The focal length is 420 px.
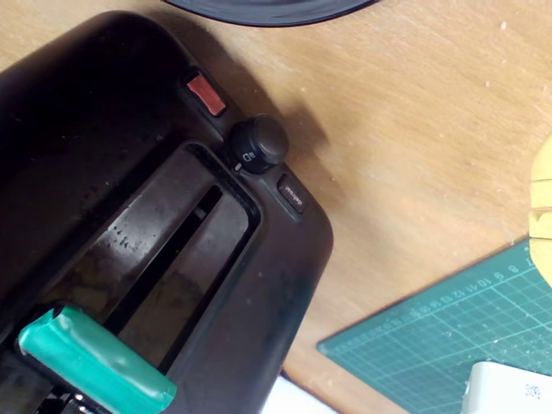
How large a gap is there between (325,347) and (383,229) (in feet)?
0.814

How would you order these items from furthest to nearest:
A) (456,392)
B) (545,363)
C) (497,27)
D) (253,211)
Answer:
(456,392) → (545,363) → (253,211) → (497,27)

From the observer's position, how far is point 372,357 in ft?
1.748

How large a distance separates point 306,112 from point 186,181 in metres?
0.124

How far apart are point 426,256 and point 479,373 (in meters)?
0.157

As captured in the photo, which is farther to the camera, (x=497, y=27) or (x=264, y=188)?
(x=264, y=188)

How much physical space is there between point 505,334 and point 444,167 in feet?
0.652

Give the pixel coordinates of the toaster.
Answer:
(109, 190)

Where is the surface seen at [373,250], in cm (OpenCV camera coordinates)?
(9.5, 4.3, 40.9)

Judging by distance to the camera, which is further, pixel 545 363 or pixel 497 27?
pixel 545 363

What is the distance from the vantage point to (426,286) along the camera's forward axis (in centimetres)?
40.9

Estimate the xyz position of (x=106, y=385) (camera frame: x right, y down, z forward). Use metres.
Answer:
(-0.073, 0.077, 0.185)

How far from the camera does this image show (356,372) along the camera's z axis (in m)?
0.573

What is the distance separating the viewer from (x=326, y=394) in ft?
2.183

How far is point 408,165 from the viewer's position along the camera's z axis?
1.082 feet

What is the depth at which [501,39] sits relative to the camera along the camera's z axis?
0.246 m

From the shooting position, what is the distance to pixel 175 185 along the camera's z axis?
260 millimetres

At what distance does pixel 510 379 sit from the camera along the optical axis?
0.419 meters
